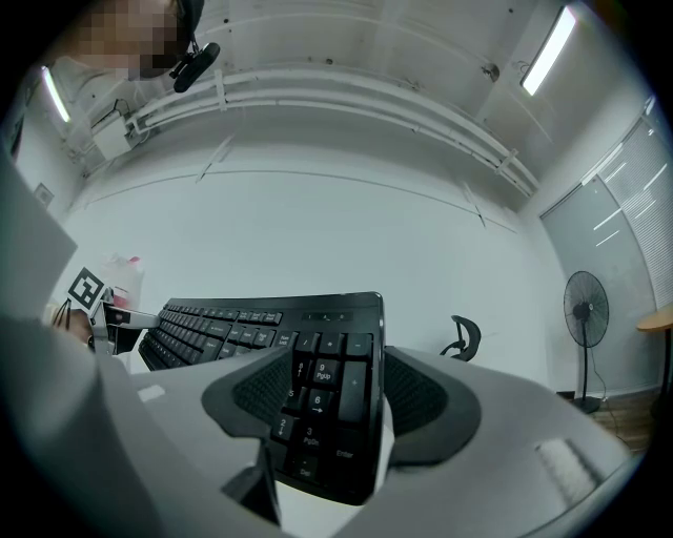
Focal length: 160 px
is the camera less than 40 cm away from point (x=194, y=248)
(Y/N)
N
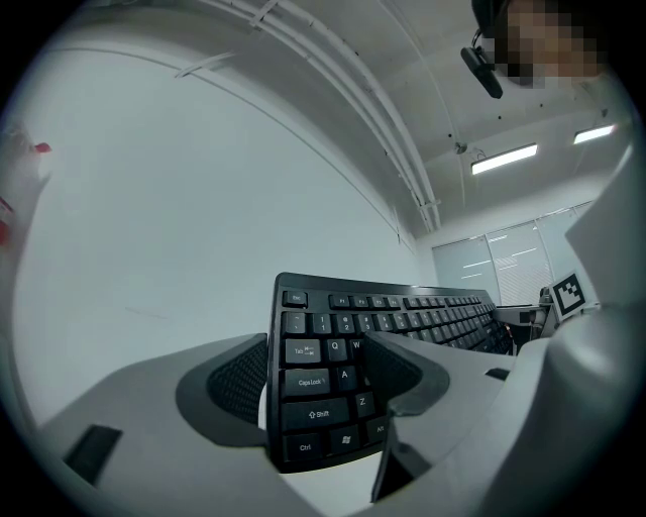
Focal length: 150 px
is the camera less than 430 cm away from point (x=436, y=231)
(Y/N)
Y
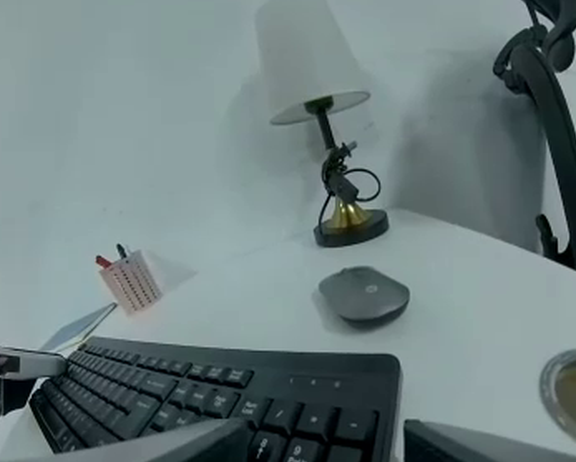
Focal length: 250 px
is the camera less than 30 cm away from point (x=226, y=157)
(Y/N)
N
